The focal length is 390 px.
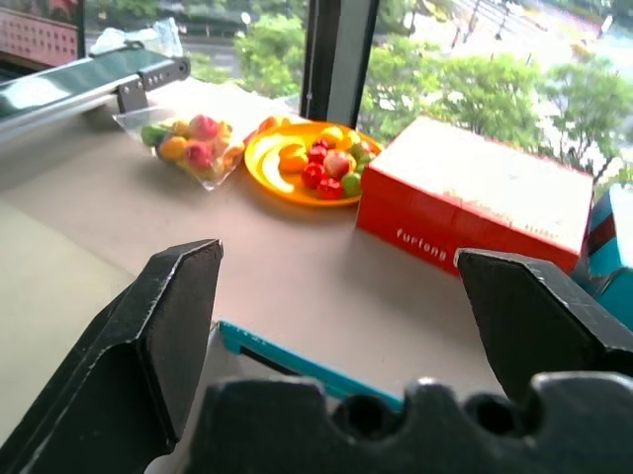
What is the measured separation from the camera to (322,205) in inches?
18.70

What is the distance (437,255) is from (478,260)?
0.336 m

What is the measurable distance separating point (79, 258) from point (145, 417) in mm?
397

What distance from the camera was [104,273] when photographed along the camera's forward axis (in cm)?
38.7

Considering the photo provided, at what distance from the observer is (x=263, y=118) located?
0.594 metres

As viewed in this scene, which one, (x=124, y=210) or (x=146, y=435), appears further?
(x=124, y=210)

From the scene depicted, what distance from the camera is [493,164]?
44.5cm

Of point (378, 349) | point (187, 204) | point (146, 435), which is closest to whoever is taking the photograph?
point (146, 435)

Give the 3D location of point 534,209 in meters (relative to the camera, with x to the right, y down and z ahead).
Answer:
(0.220, -0.028, 0.383)

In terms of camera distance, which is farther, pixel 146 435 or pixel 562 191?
pixel 562 191

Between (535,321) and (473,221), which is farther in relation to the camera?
(473,221)

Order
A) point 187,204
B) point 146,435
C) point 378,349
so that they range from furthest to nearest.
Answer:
point 187,204, point 378,349, point 146,435

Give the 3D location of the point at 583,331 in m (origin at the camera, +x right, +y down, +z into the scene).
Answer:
(0.042, 0.015, 0.060)

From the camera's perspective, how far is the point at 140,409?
62mm

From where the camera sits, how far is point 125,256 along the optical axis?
407 mm

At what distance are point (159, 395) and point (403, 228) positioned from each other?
0.383 meters

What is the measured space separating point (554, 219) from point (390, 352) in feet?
0.672

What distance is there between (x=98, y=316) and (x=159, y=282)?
0.011 metres

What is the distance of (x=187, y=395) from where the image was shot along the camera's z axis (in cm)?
7.3

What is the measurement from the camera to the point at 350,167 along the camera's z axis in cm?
50.1

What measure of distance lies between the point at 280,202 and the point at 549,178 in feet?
1.029

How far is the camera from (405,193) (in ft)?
1.309

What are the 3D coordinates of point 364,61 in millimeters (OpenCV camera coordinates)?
(115, -385, 846)
